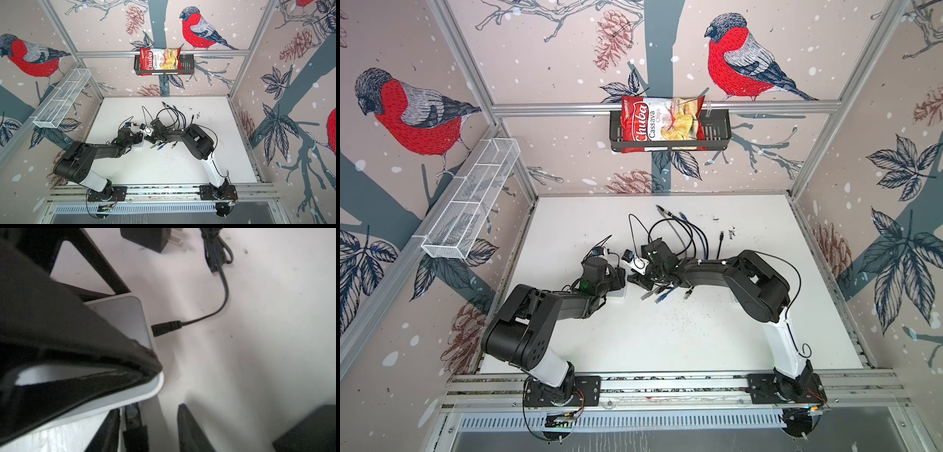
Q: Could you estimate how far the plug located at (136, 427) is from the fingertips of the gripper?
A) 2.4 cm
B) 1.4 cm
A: B)
